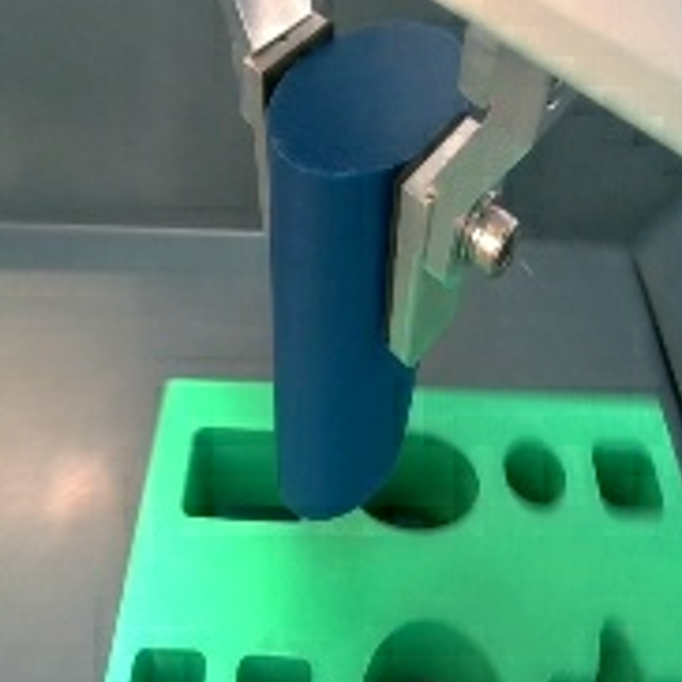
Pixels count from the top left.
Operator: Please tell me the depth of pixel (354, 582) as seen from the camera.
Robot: Approx. 22.4 cm
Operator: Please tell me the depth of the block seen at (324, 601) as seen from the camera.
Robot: Approx. 22.0 cm
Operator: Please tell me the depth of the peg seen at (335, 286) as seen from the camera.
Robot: Approx. 12.4 cm
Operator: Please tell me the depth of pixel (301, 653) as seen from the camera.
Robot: Approx. 20.9 cm
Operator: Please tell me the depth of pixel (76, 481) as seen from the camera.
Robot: Approx. 30.0 cm
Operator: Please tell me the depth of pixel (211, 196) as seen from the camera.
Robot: Approx. 39.5 cm
